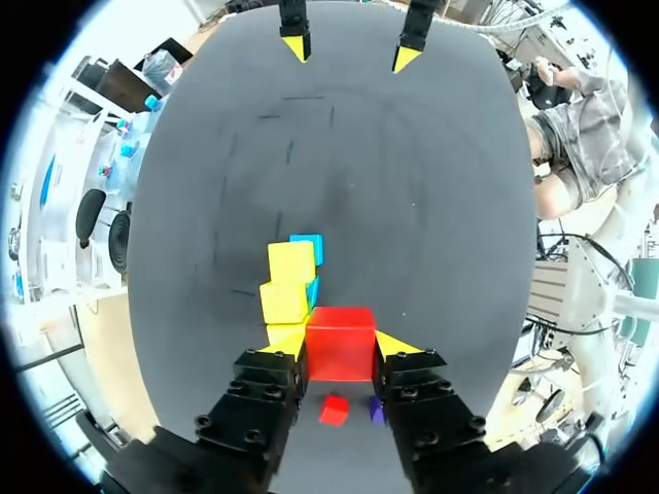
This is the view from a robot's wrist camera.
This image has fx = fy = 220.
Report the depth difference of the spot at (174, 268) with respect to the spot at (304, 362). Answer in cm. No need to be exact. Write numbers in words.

Fifteen centimetres

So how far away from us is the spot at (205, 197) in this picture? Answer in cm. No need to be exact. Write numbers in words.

Twenty-four centimetres

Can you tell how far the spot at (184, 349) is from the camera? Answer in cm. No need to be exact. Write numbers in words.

Twenty-four centimetres

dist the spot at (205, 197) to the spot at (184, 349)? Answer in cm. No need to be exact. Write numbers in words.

Twenty-three centimetres

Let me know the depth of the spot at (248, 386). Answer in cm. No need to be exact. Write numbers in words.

Seven centimetres

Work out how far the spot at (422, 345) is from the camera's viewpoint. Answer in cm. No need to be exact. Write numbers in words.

Twenty-four centimetres

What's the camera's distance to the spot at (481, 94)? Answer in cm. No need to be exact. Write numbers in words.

Twenty-four centimetres

